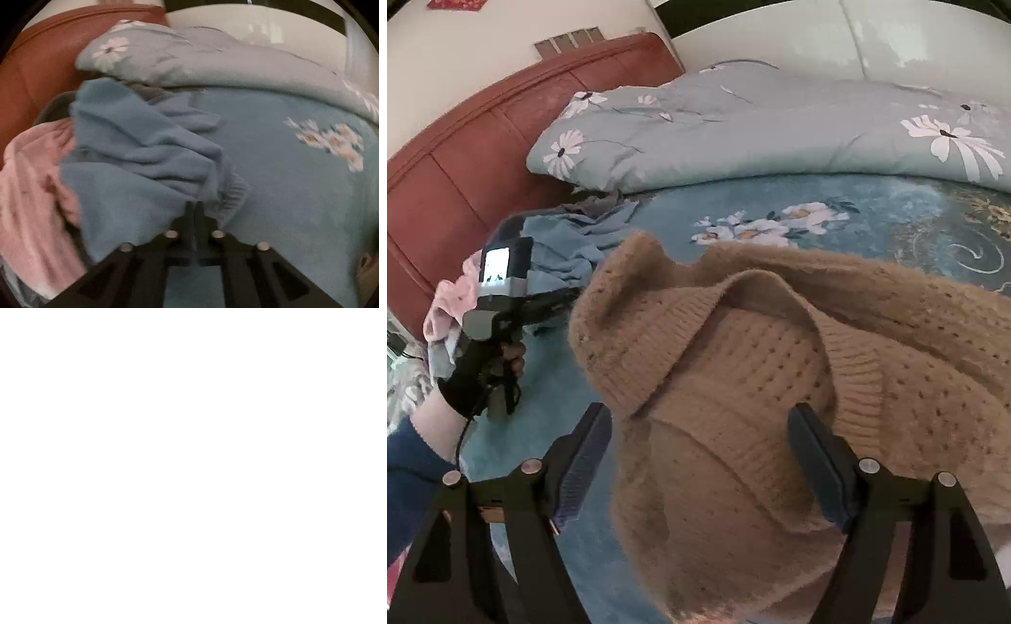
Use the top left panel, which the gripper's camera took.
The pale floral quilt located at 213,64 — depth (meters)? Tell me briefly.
0.333 m from the camera.

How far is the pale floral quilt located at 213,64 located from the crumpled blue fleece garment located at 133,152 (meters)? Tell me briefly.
Straight line: 0.345 m.

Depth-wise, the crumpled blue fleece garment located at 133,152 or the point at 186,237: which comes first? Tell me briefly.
Closer: the point at 186,237

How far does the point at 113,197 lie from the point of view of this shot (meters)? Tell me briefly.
Roughly 0.114 m.

